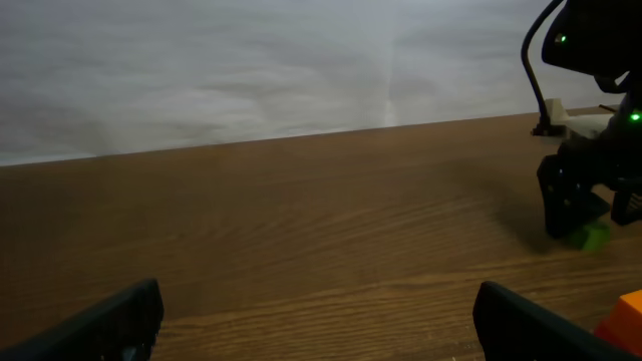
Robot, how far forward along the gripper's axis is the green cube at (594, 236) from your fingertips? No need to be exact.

about 227 mm

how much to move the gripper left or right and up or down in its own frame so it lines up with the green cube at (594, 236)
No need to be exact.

right 282 mm; down 130 mm

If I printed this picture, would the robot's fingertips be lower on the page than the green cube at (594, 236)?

yes

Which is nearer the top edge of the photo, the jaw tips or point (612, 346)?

the jaw tips

